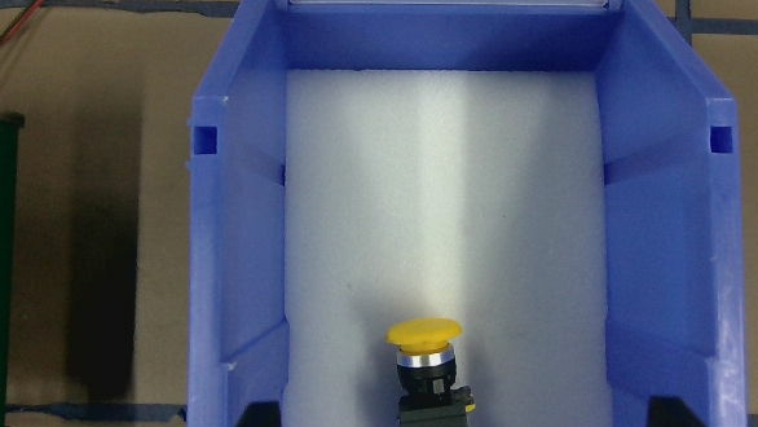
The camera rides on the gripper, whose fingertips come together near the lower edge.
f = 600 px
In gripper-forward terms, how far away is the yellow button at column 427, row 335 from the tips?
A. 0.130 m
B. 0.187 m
A. 0.130 m
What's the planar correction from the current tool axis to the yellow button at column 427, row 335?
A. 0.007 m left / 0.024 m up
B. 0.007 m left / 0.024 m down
B. 0.007 m left / 0.024 m down
